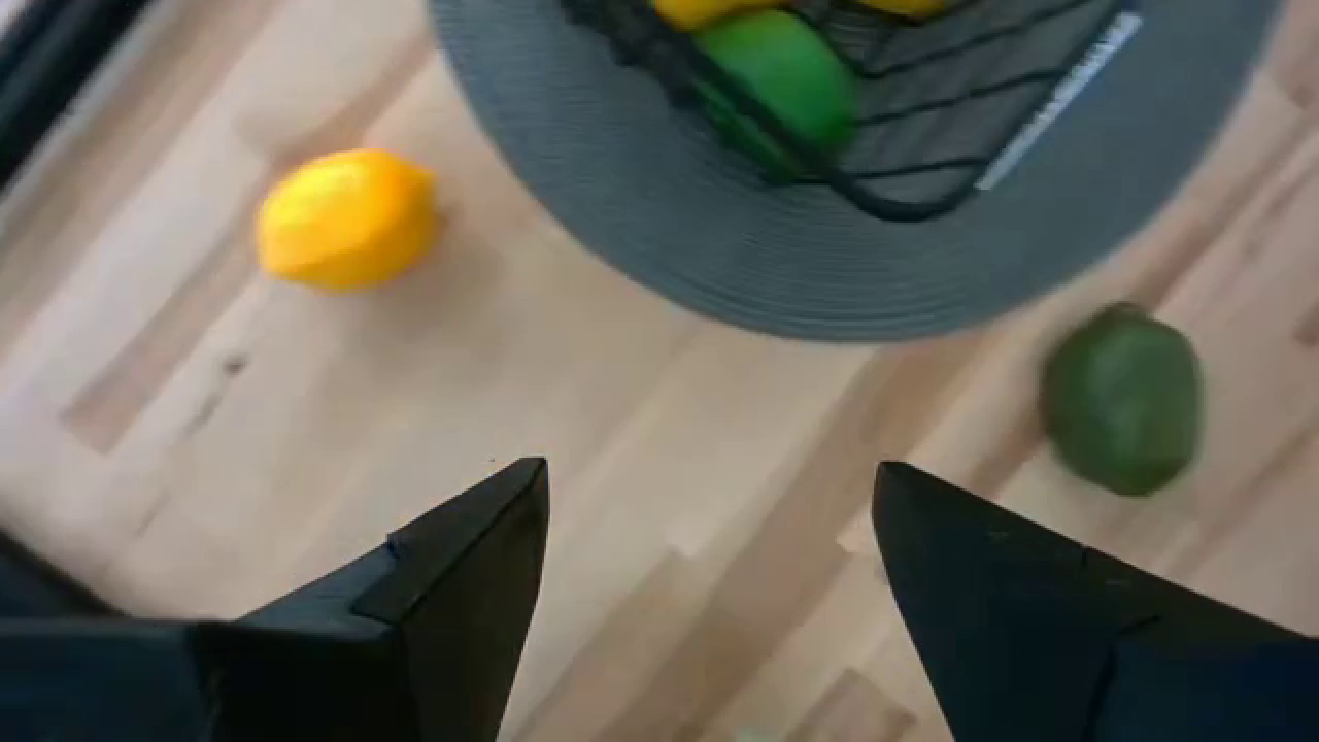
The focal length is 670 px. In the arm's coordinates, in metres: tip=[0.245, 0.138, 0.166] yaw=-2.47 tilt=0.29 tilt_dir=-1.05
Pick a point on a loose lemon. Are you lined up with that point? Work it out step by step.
Loose lemon: at (347, 217)
Going straight down, the gripper lands at: (670, 397)
Gap right in the image ≈ -0.118 m
Gap up in the image ≈ 0.069 m
Image right, in the arm's axes = (cos(yaw), sin(yaw)) = (cos(-2.47), sin(-2.47)) = (-0.783, -0.622)
Image up, in the arm's axes = (-sin(yaw), cos(yaw)) = (0.622, -0.783)
Move = gap right · image right + gap up · image up = -0.118 · (-0.783, -0.622) + 0.069 · (0.622, -0.783) = (0.135, 0.019) m
New position = tip + move = (0.245, 0.138) + (0.135, 0.019) = (0.380, 0.157) m
Distance to move = √(0.135² + 0.019²) = 0.136 m
Lined up (within 0.02 m)? 0.136 ≥ 0.02, so no
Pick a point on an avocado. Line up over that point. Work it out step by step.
Avocado: at (1122, 398)
Going straight down, the gripper lands at: (670, 397)
Gap right in the image ≈ 0.175 m
Gap up in the image ≈ 0.001 m
Image right, in the arm's axes = (cos(yaw), sin(yaw)) = (cos(-2.47), sin(-2.47)) = (-0.783, -0.622)
Image up, in the arm's axes = (-sin(yaw), cos(yaw)) = (0.622, -0.783)
Move = gap right · image right + gap up · image up = 0.175 · (-0.783, -0.622) + 0.001 · (0.622, -0.783) = (-0.136, -0.110) m
New position = tip + move = (0.245, 0.138) + (-0.136, -0.110) = (0.109, 0.028) m
Distance to move = √((-0.136)² + (-0.110)²) = 0.175 m
Lined up to begin with (within 0.02 m)? 0.175 ≥ 0.02, so no
